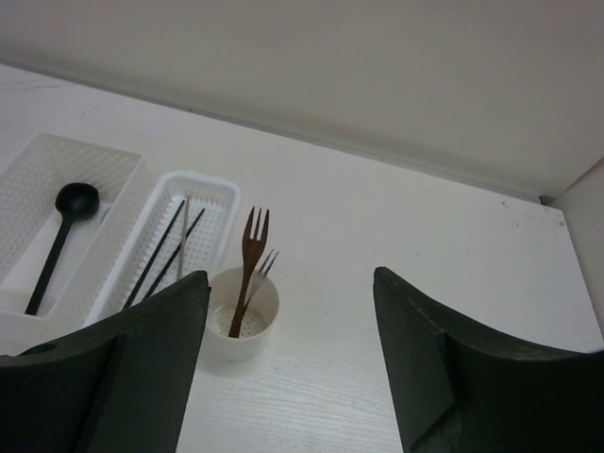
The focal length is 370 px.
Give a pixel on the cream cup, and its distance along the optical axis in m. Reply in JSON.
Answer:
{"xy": [241, 345], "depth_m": 0.343}

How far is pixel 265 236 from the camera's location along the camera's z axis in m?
0.37

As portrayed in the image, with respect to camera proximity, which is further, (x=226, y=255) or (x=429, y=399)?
(x=226, y=255)

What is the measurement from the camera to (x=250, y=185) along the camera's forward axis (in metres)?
0.54

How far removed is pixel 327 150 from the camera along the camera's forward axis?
616 mm

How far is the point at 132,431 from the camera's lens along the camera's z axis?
84mm

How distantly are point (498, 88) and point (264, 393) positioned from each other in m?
0.51

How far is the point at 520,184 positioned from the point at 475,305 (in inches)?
11.47

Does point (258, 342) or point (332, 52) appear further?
point (332, 52)

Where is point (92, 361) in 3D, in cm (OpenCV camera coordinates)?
(-3.9, 2.5, 6.9)

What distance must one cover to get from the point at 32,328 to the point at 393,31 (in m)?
0.52

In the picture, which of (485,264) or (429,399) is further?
(485,264)

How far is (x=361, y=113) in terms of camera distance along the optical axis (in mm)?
602

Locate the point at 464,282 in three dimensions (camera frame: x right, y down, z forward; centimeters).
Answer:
(22.1, 7.4, 51.1)

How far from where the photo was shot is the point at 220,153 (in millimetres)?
571

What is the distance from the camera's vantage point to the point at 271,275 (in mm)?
467

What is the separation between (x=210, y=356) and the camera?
397 mm

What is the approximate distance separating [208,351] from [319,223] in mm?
227
